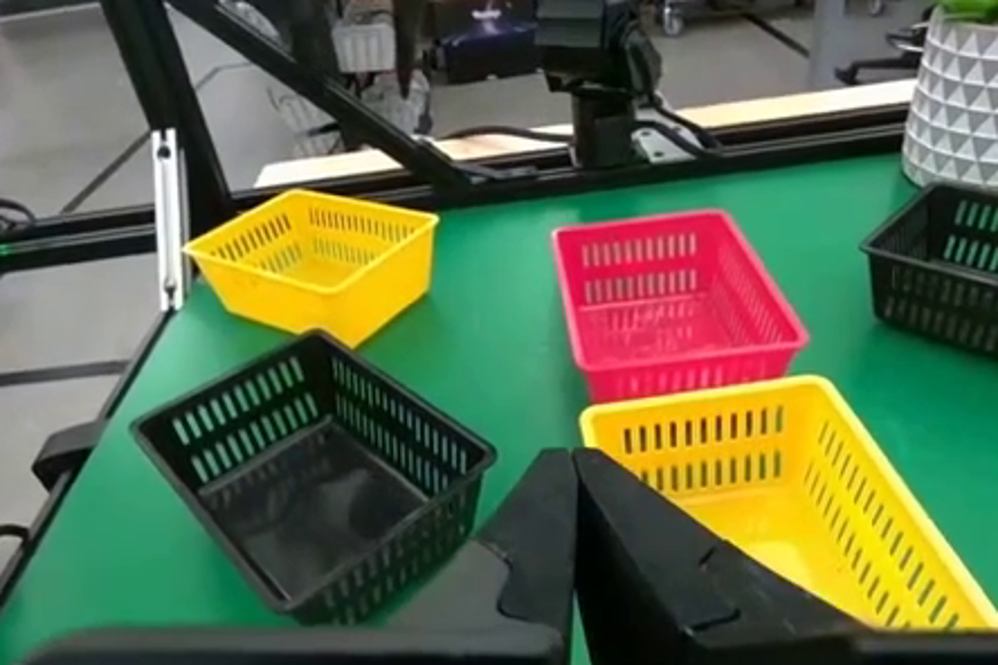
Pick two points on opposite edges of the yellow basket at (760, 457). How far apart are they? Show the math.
Real size ~ 13.5 cm
Edges: (678, 394), (997, 612)
Size in pixels = sqrt((997 - 678)**2 + (612 - 394)**2) = 386 px
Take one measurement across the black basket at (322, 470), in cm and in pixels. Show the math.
Real size ~ 11.9 cm
Edges: (223, 545), (412, 394)
Size in pixels = sqrt((412 - 223)**2 + (545 - 394)**2) = 242 px
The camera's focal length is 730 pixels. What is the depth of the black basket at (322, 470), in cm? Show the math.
Depth = focal length * real size / size in pixels = 730 * 11.9 / 242 = 35.9 cm
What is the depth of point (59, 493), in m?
0.411
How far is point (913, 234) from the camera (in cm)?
44.5
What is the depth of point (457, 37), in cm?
343.1
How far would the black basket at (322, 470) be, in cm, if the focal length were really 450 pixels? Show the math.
Depth = focal length * real size / size in pixels = 450 * 11.9 / 242 = 22.1 cm
